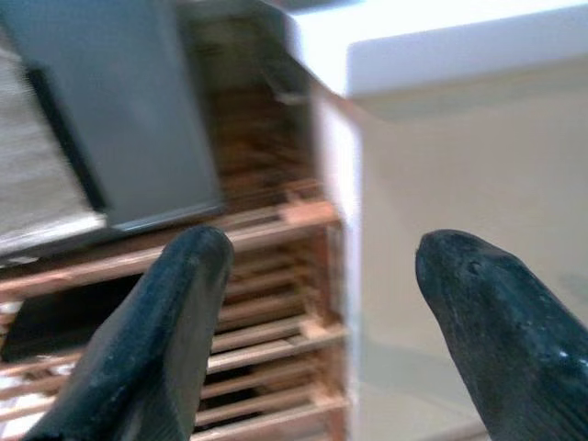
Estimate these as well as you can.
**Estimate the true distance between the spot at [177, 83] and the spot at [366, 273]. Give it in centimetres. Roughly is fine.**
approx 25cm

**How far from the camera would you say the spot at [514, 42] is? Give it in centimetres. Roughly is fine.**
I'd estimate 24cm.

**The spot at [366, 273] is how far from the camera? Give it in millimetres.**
381mm.

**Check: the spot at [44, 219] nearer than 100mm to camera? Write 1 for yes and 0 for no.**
0

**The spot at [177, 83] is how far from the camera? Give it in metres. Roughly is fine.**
Depth: 0.29m.

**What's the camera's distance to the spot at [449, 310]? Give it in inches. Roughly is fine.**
Maybe 3in.

